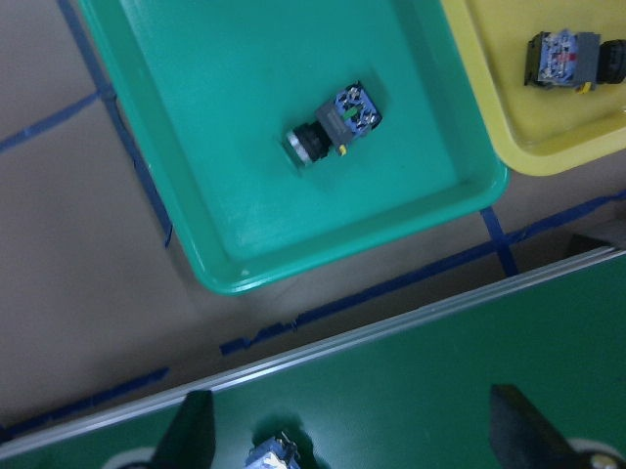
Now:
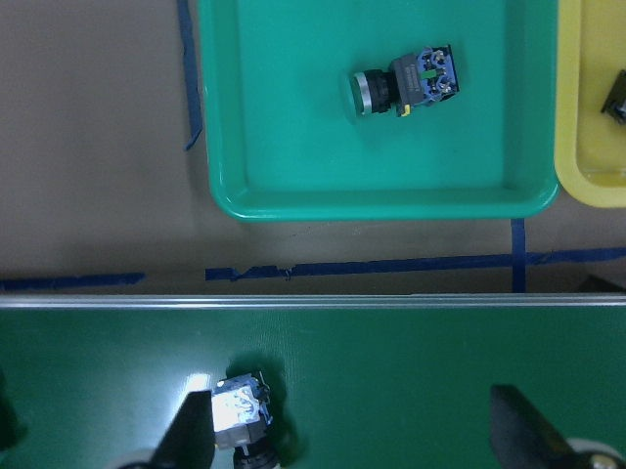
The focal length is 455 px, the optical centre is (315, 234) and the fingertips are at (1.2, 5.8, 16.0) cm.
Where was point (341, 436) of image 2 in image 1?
[375, 466]
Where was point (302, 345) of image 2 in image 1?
[312, 396]
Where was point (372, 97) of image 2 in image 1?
[307, 150]
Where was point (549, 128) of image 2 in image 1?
[479, 119]
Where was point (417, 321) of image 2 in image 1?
[414, 340]
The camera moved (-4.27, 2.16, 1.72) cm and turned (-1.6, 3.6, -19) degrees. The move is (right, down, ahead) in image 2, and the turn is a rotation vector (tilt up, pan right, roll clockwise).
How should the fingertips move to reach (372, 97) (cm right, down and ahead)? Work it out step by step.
Match in image 1: (307, 150)
Lens distortion: small
With the camera's turn undone = (307, 150) rotated by (1.6, -3.6, 19) degrees = (309, 134)
Parallax in x = 309 − 372 = -63 px
Pixels from centre = 309 − 315 = -6 px
Depth = (focal length × move right − pixels from centre × move ahead) / parallax = (455 × (-4.27) − (-6) × 1.72) / (-63) = (-1942.85 − (-10.32)) / (-63) = -1932.53 / (-63) = 30.7 cm
Right of the camera = (x − centre x) × depth / focal length = (372 − 315) × 30.7 / 455 = 3.8 cm
Down from the camera = (y − centre y) × depth / focal length = (97 − 234) × 30.7 / 455 = -9.2 cm
From the fingertips = (right, down, depth) − fingertips = (3.8, -9.2, 30.7) − (1.2, 5.8, 16.0) = (2.6, -15.0, 14.7) cm
Between the fingers? no
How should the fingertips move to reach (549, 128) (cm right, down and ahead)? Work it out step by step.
Match in image 1: (479, 119)
Lens distortion: small
With the camera's turn undone = (479, 119) rotated by (1.6, -3.6, 19) degrees = (478, 163)
Parallax in x = 478 − 549 = -71 px
Pixels from centre = 478 − 315 = 163 px
Depth = (focal length × move right − pixels from centre × move ahead) / parallax = (455 × (-4.27) − 163 × 1.72) / (-71) = (-1942.85 − 280.36) / (-71) = -2223.21 / (-71) = 31.3 cm
Right of the camera = (x − centre x) × depth / focal length = (549 − 315) × 31.3 / 455 = 16.1 cm
Down from the camera = (y − centre y) × depth / focal length = (128 − 234) × 31.3 / 455 = -7.3 cm
From the fingertips = (right, down, depth) − fingertips = (16.1, -7.3, 31.3) − (1.2, 5.8, 16.0) = (14.9, -13.1, 15.3) cm
Between the fingers? no
